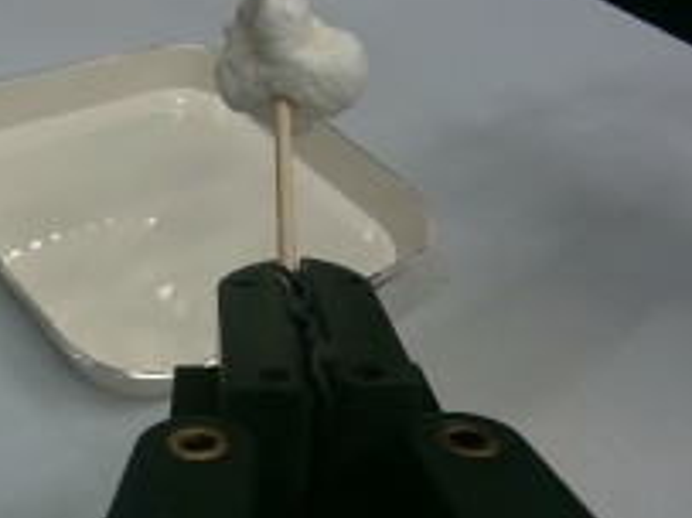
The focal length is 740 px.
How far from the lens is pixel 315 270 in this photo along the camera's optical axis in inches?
4.21

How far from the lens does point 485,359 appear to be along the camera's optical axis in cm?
26.1

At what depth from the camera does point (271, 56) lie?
0.098 meters

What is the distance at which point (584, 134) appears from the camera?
401mm

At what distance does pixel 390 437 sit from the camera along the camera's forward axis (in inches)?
3.10

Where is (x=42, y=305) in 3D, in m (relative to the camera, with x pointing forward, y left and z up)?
(0.218, 0.094, -0.014)

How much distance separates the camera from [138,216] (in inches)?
10.24

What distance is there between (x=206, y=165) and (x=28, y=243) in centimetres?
8.3

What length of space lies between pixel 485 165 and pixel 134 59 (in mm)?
164

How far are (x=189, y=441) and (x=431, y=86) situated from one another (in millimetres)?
346

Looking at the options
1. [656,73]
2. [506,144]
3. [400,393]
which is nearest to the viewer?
[400,393]

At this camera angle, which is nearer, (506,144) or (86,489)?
(86,489)

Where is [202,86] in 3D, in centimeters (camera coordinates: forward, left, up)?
(33.1, 6.5, 7.7)

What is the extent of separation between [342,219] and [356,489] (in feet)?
0.708

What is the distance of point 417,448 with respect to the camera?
0.242ft

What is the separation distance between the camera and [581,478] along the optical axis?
235 millimetres

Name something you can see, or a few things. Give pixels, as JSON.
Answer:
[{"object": "skewer", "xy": [281, 189]}]

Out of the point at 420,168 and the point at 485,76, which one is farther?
the point at 485,76
